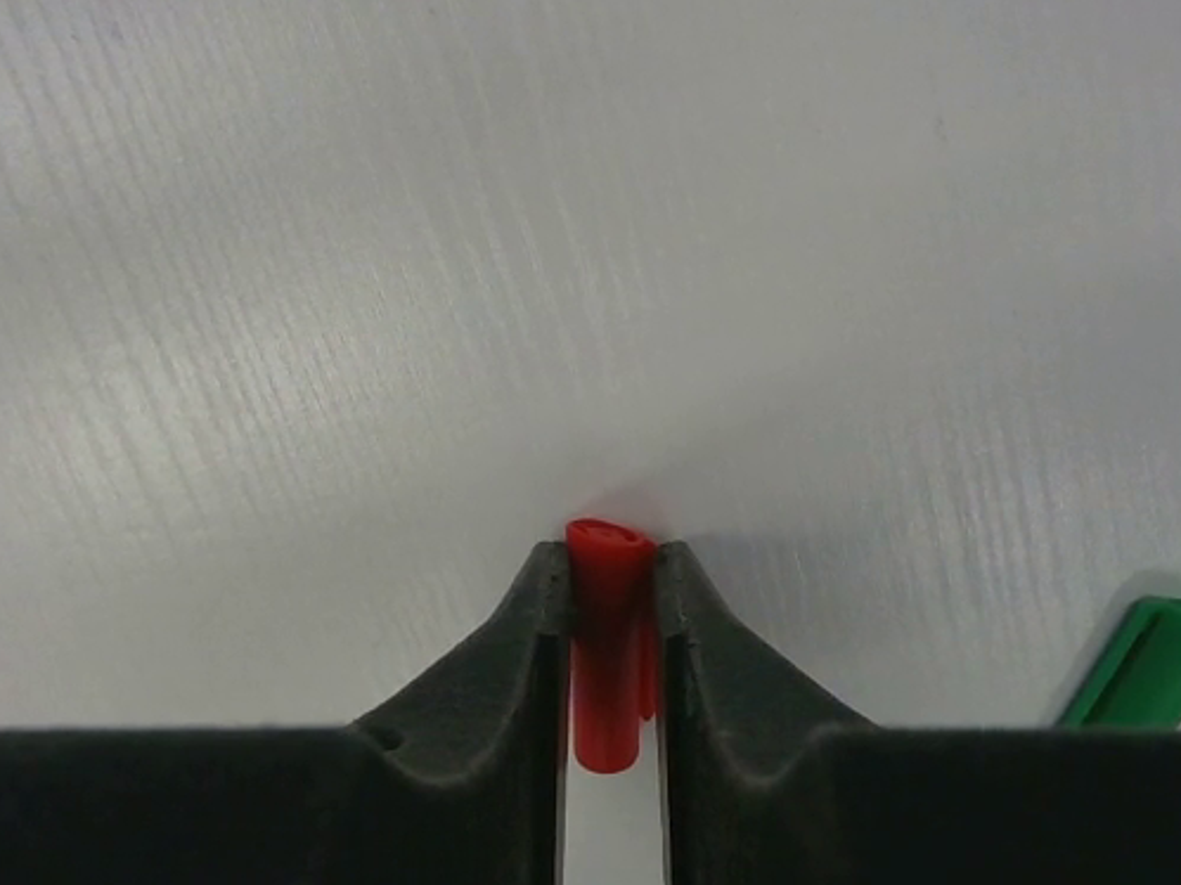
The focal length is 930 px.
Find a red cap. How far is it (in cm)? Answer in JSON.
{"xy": [614, 675], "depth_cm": 14.7}
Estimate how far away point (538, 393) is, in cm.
14.4
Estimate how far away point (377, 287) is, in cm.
14.0
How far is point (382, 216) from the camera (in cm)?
13.8
